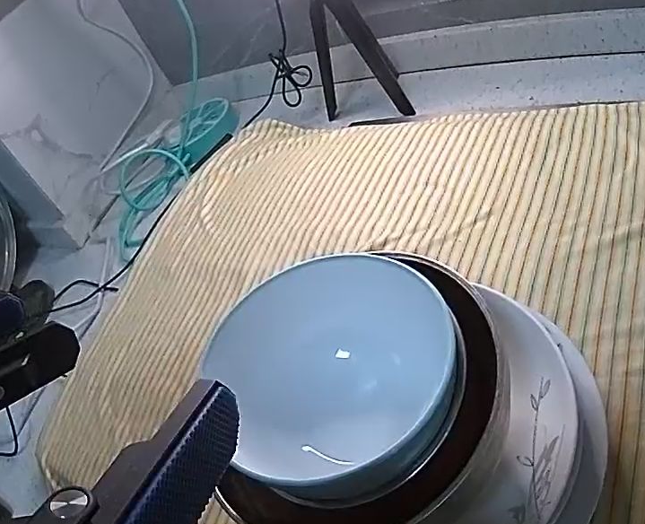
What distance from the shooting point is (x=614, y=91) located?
46.3 centimetres

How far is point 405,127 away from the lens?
0.519 meters

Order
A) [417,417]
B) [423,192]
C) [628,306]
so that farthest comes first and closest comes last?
[423,192]
[628,306]
[417,417]

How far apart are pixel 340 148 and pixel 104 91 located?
45.3 cm

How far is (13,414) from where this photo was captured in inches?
22.67

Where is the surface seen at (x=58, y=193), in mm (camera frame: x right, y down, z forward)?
(-385, -91, 731)

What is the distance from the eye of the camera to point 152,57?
0.839 meters

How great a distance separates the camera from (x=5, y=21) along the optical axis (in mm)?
624

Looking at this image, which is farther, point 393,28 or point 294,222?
point 393,28

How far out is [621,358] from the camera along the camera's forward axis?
273 mm

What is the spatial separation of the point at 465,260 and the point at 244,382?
0.202 m

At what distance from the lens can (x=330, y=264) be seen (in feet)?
0.788

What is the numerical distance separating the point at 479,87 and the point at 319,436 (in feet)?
1.564

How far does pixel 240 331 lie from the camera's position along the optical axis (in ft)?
0.783

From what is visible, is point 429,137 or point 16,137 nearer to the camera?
point 429,137

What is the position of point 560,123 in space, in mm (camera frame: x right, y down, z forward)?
(195, -117, 421)

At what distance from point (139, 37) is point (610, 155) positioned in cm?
74.0
